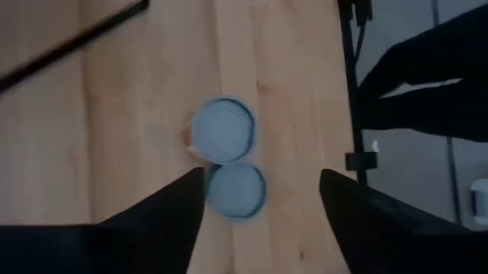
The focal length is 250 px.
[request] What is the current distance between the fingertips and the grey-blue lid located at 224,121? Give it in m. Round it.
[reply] 0.13 m
